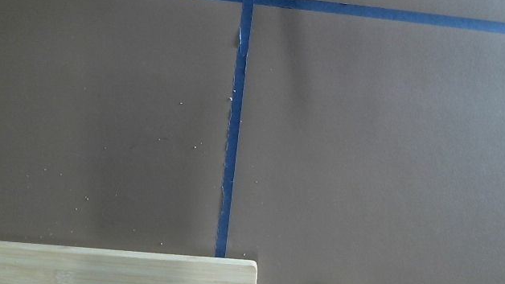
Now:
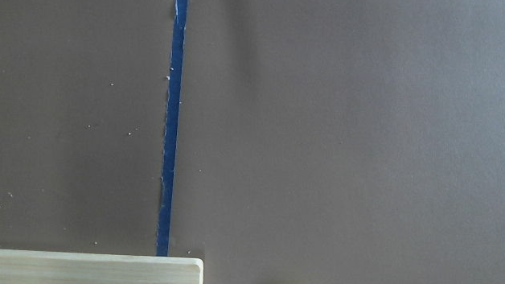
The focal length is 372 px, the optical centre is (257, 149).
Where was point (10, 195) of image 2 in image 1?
[87, 199]
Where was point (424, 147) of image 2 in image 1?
[456, 167]
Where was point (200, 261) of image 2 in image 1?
[255, 262]
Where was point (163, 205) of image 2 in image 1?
[223, 212]
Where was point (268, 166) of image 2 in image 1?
[317, 180]
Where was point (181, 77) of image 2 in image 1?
[242, 99]
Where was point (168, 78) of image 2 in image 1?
[231, 99]
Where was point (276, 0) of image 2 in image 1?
[328, 33]
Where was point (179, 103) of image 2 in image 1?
[240, 122]
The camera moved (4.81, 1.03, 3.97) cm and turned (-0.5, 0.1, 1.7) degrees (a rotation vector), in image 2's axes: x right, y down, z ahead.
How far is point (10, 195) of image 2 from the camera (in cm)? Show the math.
Match in image 1: (87, 199)
Lens distortion: small
Without the rotation = (87, 199) rotated by (0.5, -0.1, -1.7) degrees = (88, 201)
Shift in x = 88 - 10 = 78 px
Pixels from centre = 88 - 257 = -169 px
Depth = (focal length * move right - pixels from centre * move ahead) / shift = (372 * 4.81 - (-169) * 3.97) / 78 = (1789.32 - (-670.93)) / 78 = 2460.25 / 78 = 31.5 cm
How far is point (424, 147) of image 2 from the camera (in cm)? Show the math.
Match in image 1: (456, 167)
Lens distortion: small
Without the rotation = (456, 167) rotated by (0.5, -0.1, -1.7) degrees = (456, 158)
Shift in x = 456 - 424 = 32 px
Pixels from centre = 456 - 257 = 199 px
Depth = (focal length * move right - pixels from centre * move ahead) / shift = (372 * 4.81 - 199 * 3.97) / 32 = (1789.32 - 790.03) / 32 = 999.29 / 32 = 31.2 cm
